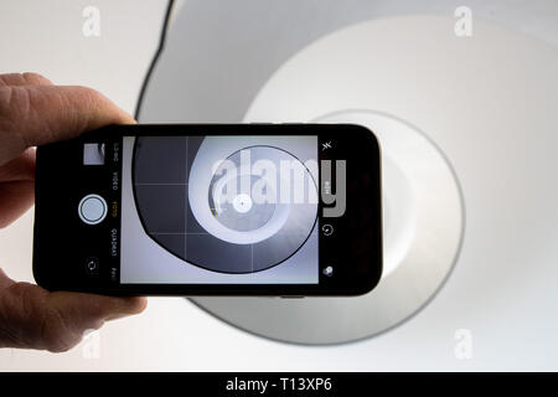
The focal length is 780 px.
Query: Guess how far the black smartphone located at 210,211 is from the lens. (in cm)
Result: 31.9 centimetres
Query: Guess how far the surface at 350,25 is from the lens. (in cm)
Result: 39.7 centimetres
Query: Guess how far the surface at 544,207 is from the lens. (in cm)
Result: 40.2 centimetres
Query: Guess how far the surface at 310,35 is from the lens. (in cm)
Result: 39.6 centimetres
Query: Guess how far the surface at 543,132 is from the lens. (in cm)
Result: 40.4 centimetres
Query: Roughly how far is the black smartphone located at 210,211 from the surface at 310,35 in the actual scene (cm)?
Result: 12.4 centimetres
